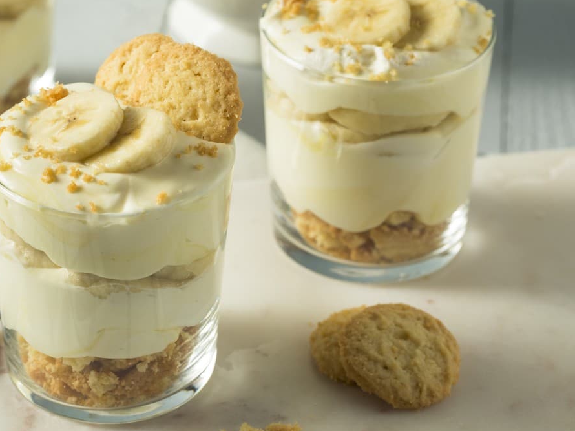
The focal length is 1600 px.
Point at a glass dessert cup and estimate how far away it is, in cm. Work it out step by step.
Pixel: (369, 174)
Edges: (262, 69), (460, 236)
Span in pixels = √((460 - 262)² + (236 - 69)²) = 259 px
Physical span ≈ 9.4 cm
Distance = focal length · physical span / span in pixels = 1600 · 9.4 / 259 = 58.1 cm
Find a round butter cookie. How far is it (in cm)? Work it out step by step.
Pixel: (400, 356)
Edges: (344, 331), (457, 379)
Span in pixels = √((457 - 344)² + (379 - 331)²) = 123 px
Physical span ≈ 4.1 cm
Distance = focal length · physical span / span in pixels = 1600 · 4.1 / 123 = 53.3 cm
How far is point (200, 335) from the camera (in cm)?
53.4
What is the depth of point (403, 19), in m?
0.560
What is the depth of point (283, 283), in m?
0.601
